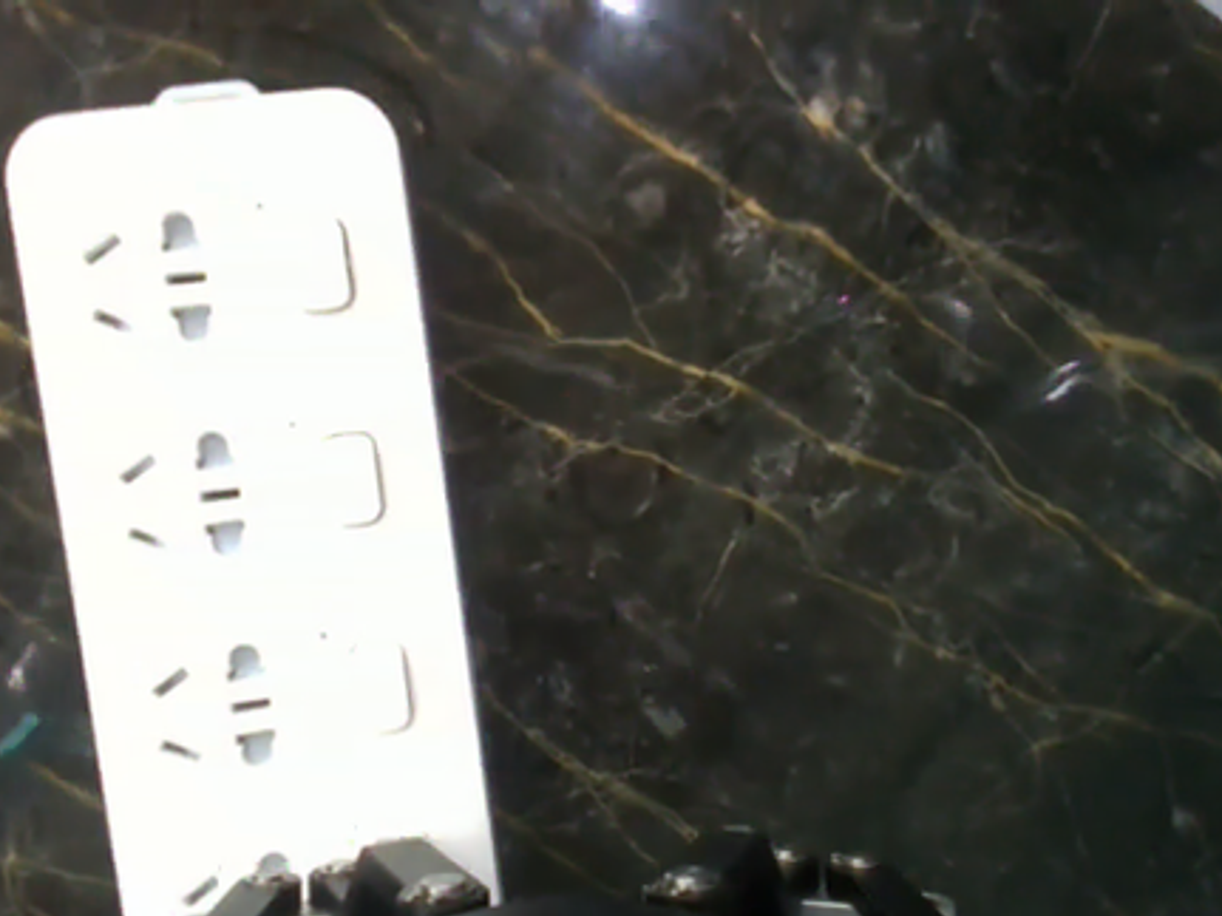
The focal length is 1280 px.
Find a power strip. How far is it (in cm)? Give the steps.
Location: (214, 216)
Edges: (66, 540), (444, 480)
Span in pixels = sqrt((444 - 66)**2 + (540 - 480)**2) = 383 px
Real span ~ 7.3 cm
Distance = focal length * real span / span in pixels = 1280 * 7.3 / 383 = 24.4 cm
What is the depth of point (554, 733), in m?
0.288
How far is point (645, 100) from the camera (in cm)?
28.1
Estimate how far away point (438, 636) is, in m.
0.255
